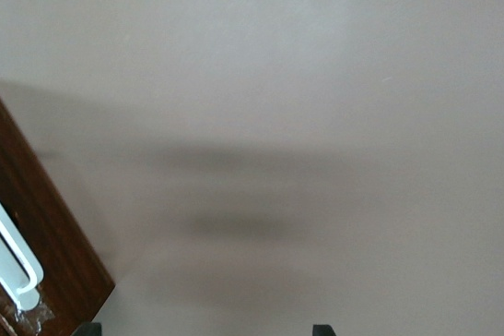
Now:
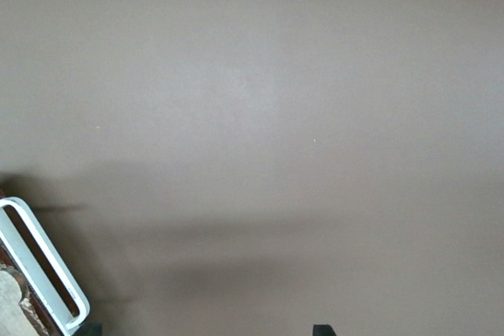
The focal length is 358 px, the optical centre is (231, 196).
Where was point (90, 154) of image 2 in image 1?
[116, 70]
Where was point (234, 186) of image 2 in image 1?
[280, 126]
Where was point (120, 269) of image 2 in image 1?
[142, 204]
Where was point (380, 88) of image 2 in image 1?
[489, 15]
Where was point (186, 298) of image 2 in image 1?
[211, 243]
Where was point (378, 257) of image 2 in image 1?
[434, 225]
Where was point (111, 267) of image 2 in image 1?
[133, 201]
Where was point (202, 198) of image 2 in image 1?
[241, 136]
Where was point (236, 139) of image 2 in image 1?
[290, 68]
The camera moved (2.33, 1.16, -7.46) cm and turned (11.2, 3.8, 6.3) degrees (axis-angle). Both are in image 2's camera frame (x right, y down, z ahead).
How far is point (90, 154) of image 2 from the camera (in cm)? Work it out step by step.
In image 1: (116, 70)
Lens distortion: small
Corrected for the turn = (116, 70) rotated by (-11.2, -3.8, -6.3) degrees = (86, 156)
Parallax in x = 86 - 90 = -4 px, too small to triangulate
Estimated depth ≈ 55.3 cm
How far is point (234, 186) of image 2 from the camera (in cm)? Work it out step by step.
In image 1: (280, 126)
Lens distortion: small
Corrected for the turn = (280, 126) rotated by (-11.2, -3.8, -6.3) degrees = (251, 193)
Parallax in x = 251 - 234 = 17 px
Pixels from centre = 251 - 231 = 20 px
Depth = (focal length * move right - pixels from centre * move ahead) / parallax = (358 * 2.33 - 20 * (-7.46)) / 17 = (834.14 - (-149.2)) / 17 = 983.34 / 17 = 57.8 cm
